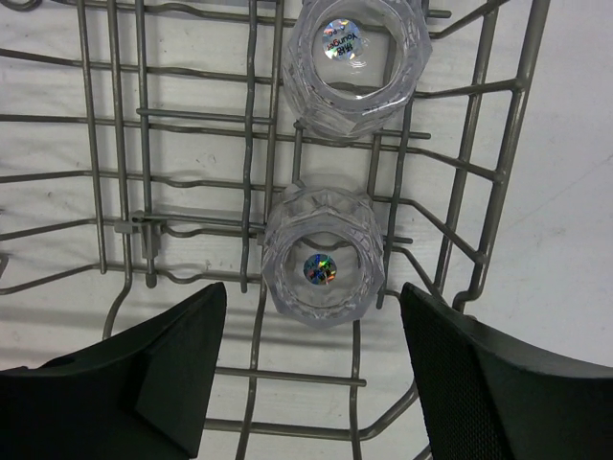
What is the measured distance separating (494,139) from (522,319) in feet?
0.389

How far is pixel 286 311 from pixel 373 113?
83 millimetres

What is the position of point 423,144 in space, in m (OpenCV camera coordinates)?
(0.061, -0.051, 0.208)

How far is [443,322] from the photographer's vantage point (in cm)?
10.2

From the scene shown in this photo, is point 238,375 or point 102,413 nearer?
point 102,413

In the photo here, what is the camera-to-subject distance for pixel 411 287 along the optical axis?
143 mm

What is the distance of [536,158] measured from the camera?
0.212 m

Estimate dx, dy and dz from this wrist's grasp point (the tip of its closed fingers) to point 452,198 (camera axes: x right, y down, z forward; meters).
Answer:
(0.062, -0.034, 0.014)

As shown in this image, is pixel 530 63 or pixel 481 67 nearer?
pixel 530 63

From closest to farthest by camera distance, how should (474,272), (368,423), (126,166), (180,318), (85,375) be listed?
(85,375) → (180,318) → (474,272) → (126,166) → (368,423)

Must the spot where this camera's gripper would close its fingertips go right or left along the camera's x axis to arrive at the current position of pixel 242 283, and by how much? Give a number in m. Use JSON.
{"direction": "left", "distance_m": 0.042}

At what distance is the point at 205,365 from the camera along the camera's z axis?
12.1cm

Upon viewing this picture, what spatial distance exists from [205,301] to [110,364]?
52mm

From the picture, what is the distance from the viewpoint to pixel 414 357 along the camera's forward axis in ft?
0.436

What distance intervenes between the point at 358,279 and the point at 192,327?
0.212ft

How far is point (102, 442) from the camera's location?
0.215 ft

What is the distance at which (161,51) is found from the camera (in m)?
0.194

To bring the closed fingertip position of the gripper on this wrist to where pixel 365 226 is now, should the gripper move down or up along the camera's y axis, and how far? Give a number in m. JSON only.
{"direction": "up", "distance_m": 0.021}

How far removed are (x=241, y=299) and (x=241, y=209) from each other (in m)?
0.059

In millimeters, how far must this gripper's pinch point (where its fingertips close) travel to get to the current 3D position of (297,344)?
114

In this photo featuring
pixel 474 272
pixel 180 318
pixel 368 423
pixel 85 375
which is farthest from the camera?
pixel 368 423

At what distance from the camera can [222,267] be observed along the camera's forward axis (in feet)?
0.761

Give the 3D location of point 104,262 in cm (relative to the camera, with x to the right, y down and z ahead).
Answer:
(-12.9, 1.6, 23.0)

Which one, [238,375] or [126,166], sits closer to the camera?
[126,166]

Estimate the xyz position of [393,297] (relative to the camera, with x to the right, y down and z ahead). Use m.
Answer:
(0.050, 0.039, 0.237)

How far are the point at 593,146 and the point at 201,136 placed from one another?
0.721 ft

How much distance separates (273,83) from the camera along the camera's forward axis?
0.196 meters
